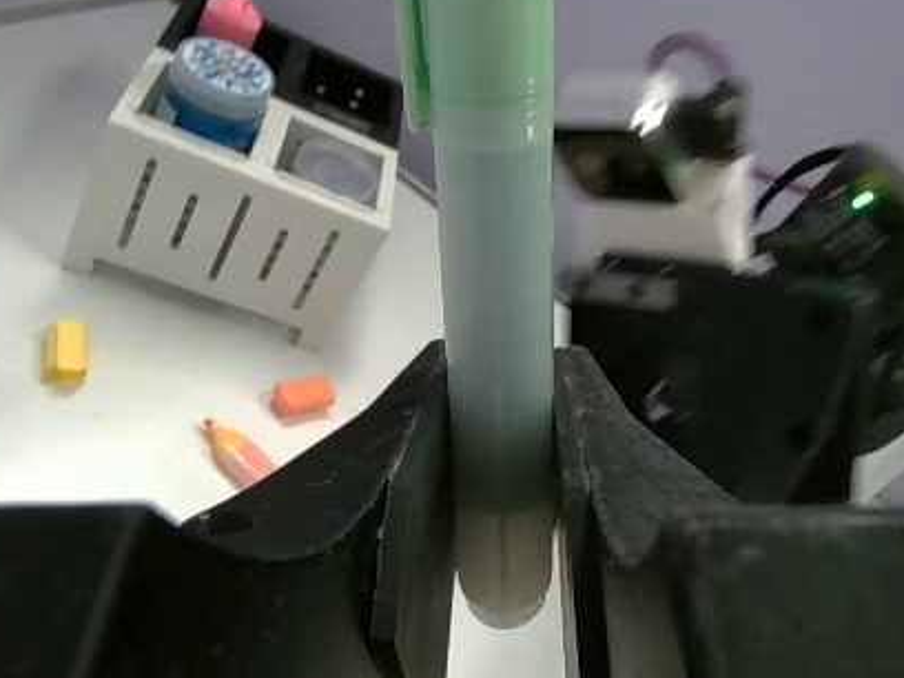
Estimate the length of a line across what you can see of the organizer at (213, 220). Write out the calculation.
Real size ≈ 18.5 cm
Edges: (110, 122), (391, 216)
Size in pixels = √((391 - 110)² + (216 - 122)²) = 296 px
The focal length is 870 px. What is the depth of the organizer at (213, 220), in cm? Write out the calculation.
Distance from the camera = focal length · real size / size in pixels = 870 · 18.5 / 296 = 54.4 cm
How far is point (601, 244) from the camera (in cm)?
29.9
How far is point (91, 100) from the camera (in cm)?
73.0
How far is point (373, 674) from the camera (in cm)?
5.9
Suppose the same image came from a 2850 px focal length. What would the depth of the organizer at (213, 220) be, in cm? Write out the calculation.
Distance from the camera = focal length · real size / size in pixels = 2850 · 18.5 / 296 = 178.1 cm
